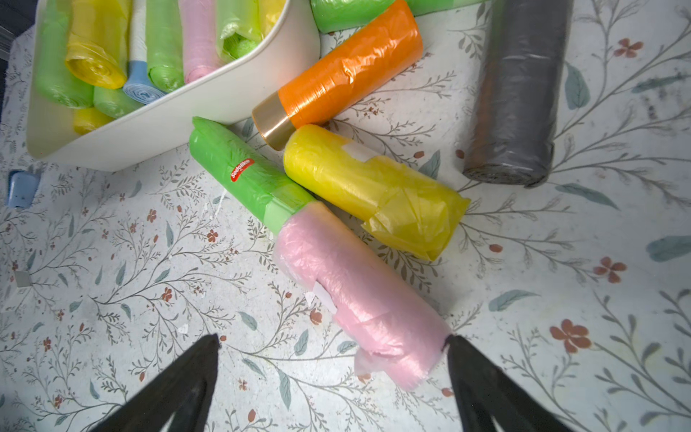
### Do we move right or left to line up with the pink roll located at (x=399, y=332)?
Right.

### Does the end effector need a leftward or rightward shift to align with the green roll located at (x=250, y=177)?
Left.

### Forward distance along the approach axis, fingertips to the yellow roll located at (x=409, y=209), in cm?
About 7.6 cm.

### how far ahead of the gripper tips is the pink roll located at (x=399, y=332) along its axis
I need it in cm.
About 4.0 cm.

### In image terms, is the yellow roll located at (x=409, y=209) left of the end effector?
No.

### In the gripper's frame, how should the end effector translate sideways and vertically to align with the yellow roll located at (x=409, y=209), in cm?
Right by 4.6 cm / up by 2.0 cm.

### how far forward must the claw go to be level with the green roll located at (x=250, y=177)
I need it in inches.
About 5.4 in.

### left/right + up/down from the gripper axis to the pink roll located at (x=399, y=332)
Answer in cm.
Right by 3.9 cm / down by 3.9 cm.

